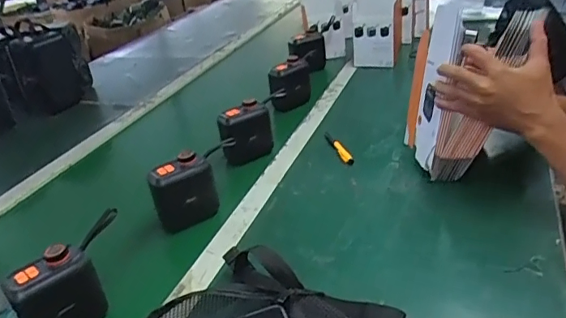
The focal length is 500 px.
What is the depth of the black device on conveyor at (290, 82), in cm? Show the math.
Edge pixels: (290, 55), (290, 110)
Actual size ≈ 12.1 cm
Apparent size = 110 − 55 = 55 px
Depth = focal length × actual size ÷ apparent size = 500 × 12.1 ÷ 55 = 110.0 cm
